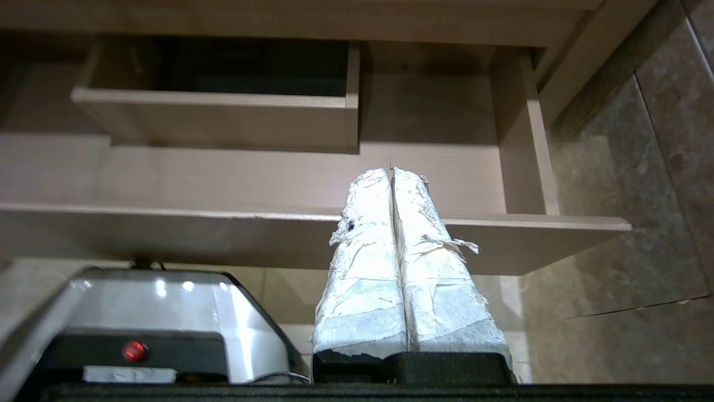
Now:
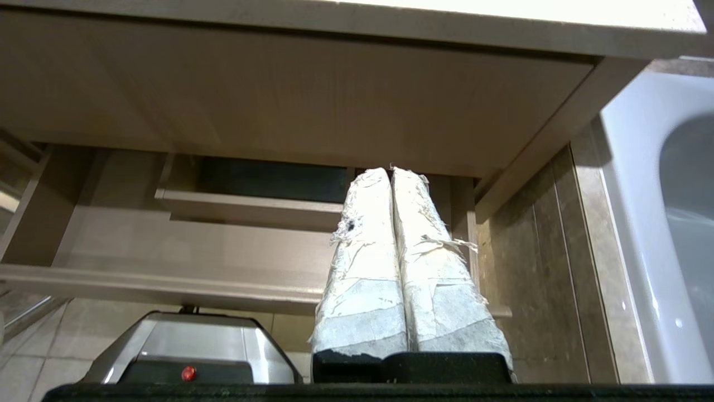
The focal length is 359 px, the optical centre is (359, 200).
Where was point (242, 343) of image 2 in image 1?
[213, 307]
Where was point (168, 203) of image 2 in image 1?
[95, 111]
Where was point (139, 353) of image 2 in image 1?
[68, 325]
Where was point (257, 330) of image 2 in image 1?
[234, 290]
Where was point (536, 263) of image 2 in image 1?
[649, 158]
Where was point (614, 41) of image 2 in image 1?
out of view
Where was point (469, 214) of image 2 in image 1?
[531, 105]
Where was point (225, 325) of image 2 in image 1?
[189, 285]
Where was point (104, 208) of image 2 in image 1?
[21, 135]
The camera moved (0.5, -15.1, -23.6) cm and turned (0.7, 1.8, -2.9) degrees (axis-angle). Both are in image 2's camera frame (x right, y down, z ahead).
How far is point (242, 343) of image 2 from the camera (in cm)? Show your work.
In image 1: (213, 307)
Lens distortion: small
Without the rotation = (213, 307) rotated by (-0.7, -1.8, 2.9) degrees = (194, 305)
Parallax in x = 194 - 242 = -48 px
Pixels from centre = 194 - 359 = -165 px
Depth = (focal length · move right - pixels from centre · move ahead) / parallax = (359 · 0.5 - (-165) · (-23.6)) / (-48) = (179.5 - 3894) / (-48) = -3714.5 / (-48) = 77.4 cm
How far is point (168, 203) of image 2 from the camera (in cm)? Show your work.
In image 1: (95, 111)
Lens distortion: small
Without the rotation = (95, 111) rotated by (-0.7, -1.8, 2.9) degrees = (83, 100)
Parallax in y = 100 - 203 = -103 px
Pixels from centre = 100 - 200 = -100 px
Depth = (focal length · move down - pixels from centre · move ahead) / parallax = (359 · (-15.1) - (-100) · (-23.6)) / (-103) = (-5420.9 - 2360) / (-103) = -7780.9 / (-103) = 75.5 cm
